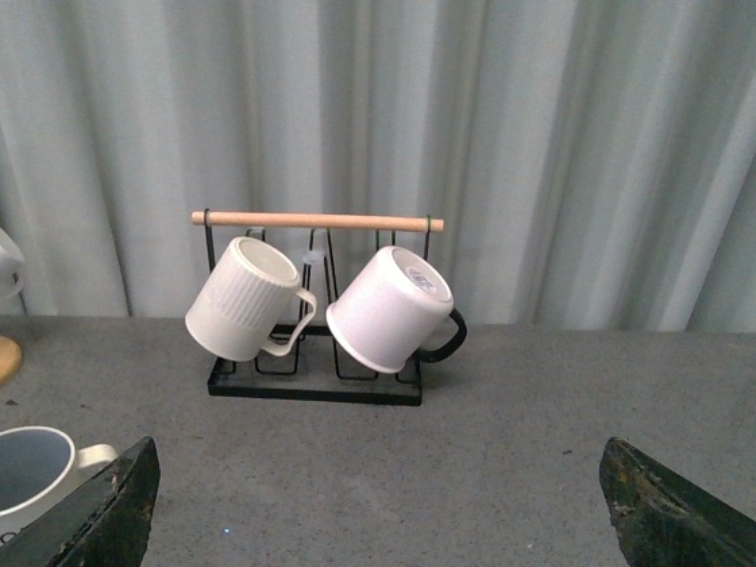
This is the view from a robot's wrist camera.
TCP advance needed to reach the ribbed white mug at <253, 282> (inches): 14.3
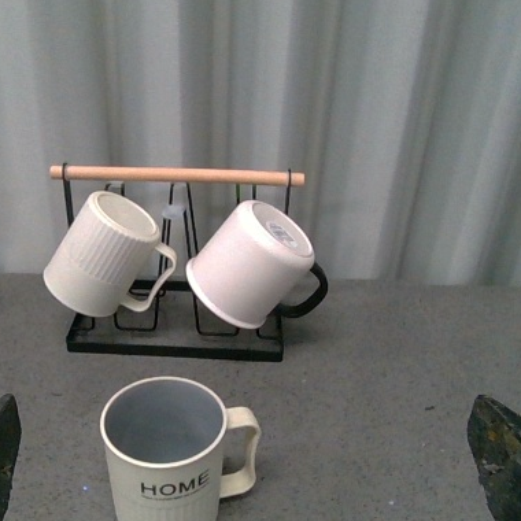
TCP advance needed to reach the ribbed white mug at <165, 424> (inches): 9.1
